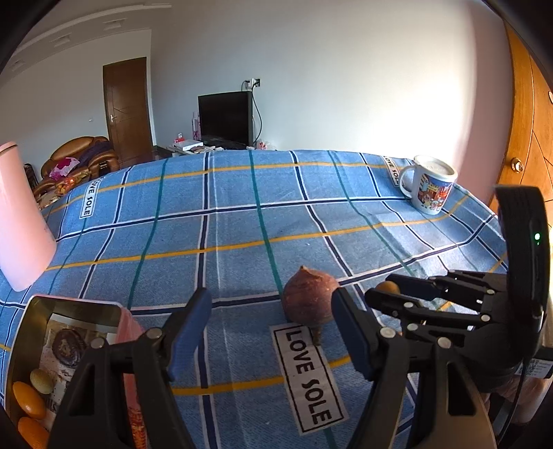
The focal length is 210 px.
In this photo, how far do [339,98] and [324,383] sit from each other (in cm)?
132.8

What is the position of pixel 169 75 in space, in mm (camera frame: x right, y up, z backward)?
(-1492, 2381, -2186)

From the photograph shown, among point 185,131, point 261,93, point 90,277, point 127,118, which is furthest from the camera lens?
point 127,118

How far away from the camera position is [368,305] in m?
0.160

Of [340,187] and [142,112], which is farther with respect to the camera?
[142,112]

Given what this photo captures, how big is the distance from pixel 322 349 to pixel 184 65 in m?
3.026

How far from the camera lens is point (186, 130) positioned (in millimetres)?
2455

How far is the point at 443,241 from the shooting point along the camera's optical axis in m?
0.262

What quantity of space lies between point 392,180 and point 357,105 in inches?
34.62

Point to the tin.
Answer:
[24, 332]

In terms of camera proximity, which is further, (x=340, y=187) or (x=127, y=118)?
(x=127, y=118)

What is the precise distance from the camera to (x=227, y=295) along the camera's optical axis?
0.189 metres

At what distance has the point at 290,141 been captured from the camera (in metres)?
1.421

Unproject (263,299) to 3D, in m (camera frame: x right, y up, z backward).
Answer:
(-0.006, -0.059, -0.189)

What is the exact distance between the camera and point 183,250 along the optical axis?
23.6 centimetres

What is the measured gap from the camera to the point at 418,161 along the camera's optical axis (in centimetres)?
30.7

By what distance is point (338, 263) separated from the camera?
9.03 inches

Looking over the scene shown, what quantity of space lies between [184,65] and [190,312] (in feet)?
9.836
